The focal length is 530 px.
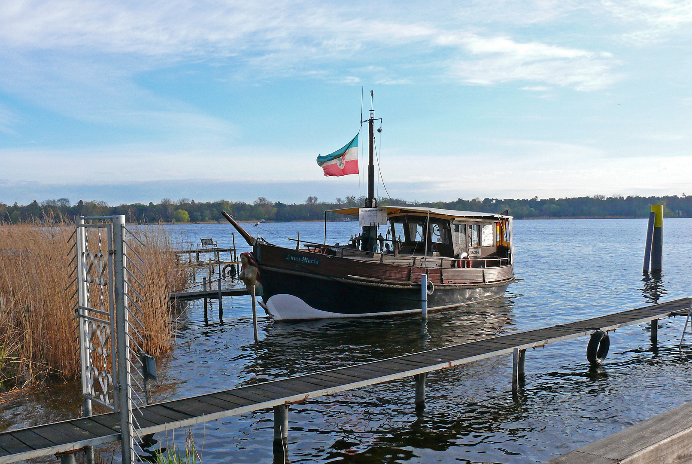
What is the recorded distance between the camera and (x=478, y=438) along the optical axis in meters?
7.10

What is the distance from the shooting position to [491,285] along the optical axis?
58.3ft

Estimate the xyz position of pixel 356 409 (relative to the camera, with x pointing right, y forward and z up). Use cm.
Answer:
(16, 820, -276)

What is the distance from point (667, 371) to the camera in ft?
33.6

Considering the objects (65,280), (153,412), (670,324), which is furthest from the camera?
(670,324)

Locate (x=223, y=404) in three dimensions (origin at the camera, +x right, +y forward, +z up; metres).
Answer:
(-1.43, 6.12, -2.01)

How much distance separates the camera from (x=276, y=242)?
234 feet

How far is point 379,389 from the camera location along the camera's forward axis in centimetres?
912

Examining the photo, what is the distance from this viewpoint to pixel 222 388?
9.30m

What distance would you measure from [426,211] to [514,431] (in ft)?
29.0

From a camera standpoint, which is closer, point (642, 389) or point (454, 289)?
point (642, 389)

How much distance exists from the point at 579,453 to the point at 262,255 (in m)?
12.7

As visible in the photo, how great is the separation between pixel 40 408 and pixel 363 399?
494 cm

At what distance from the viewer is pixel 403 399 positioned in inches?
336

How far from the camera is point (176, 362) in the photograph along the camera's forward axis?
1106 centimetres

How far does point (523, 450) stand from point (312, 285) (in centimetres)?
873

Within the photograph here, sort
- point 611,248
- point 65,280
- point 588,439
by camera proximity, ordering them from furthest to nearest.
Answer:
point 611,248
point 65,280
point 588,439

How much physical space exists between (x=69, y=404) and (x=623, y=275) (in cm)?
2933

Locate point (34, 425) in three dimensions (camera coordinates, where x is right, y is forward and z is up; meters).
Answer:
(-4.39, 7.41, -2.72)

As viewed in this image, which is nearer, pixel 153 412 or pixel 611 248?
pixel 153 412

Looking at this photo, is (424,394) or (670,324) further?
(670,324)

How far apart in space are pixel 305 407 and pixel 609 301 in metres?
16.3

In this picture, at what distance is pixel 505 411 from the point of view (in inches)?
317
